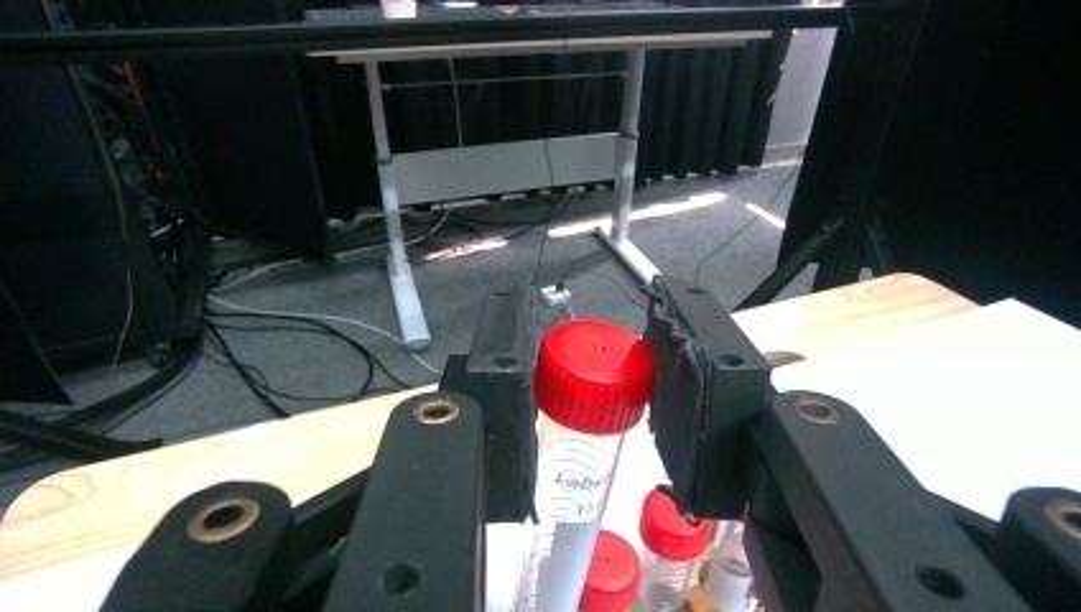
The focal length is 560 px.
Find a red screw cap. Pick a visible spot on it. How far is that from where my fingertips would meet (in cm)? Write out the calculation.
Where the fingertips would meet: at (587, 343), depth ~ 11.4 cm
Red screw cap: at (676, 539), depth ~ 16.1 cm
Forward = object depth - fingertip depth = 16.1 - 11.4 = 4.7 cm
Right of the fingertips ~ 3.0 cm
Down from the fingertips ~ 6.1 cm
Straight-line distance = sqrt(forward**2 + right**2 + down**2) = sqrt(4.7**2 + 3.0**2 + 6.1**2) = 8.3 cm
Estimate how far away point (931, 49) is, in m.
1.181
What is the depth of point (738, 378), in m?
0.071
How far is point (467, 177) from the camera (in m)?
1.642
